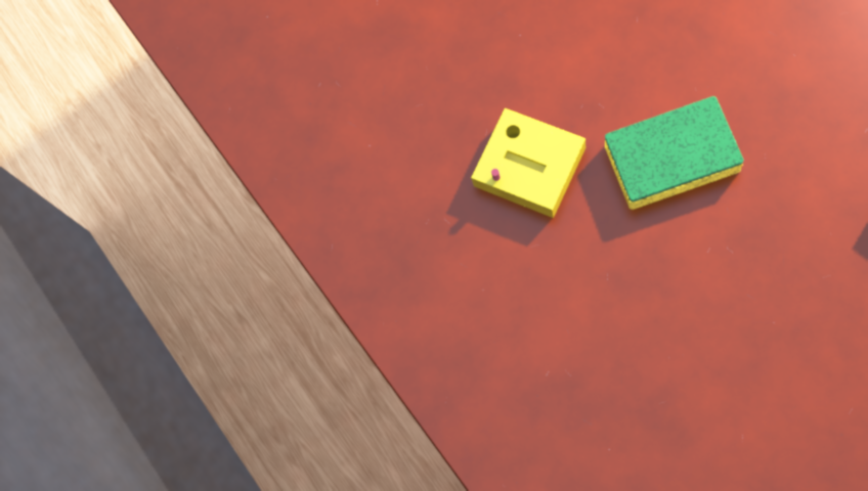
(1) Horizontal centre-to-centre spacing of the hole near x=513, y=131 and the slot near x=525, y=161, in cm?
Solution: 3.4
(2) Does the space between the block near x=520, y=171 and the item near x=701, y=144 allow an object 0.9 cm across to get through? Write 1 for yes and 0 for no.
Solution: 1
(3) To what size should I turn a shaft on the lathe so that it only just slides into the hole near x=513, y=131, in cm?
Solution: 1.5
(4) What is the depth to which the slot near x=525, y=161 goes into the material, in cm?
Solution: 0.6
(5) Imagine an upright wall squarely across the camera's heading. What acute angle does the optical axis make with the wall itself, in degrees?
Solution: 19
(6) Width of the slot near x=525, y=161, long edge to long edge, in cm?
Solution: 0.9
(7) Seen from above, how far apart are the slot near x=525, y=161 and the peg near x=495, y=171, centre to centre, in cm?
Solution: 3.2
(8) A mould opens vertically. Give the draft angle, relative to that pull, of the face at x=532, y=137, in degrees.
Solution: 90
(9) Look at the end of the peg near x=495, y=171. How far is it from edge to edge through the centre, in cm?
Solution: 0.8
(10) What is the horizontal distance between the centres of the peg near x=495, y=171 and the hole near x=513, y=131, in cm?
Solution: 5.0
